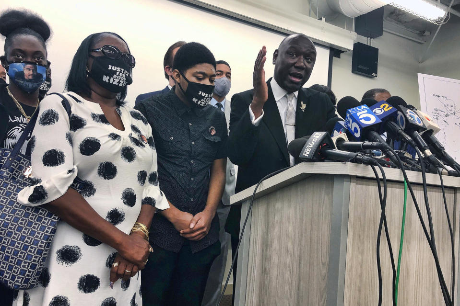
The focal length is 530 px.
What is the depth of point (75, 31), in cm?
250.9
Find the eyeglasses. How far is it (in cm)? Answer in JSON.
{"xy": [116, 54], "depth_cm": 169.8}
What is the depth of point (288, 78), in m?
2.01
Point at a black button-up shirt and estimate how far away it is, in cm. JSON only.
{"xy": [183, 162], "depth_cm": 190.6}
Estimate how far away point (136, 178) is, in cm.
158.8
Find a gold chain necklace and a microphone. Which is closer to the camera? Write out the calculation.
Gold chain necklace: at (21, 107), depth ≈ 189.0 cm
Microphone: at (323, 150), depth ≈ 132.9 cm
Compare the depths: 132.9 < 189.0
Answer: microphone
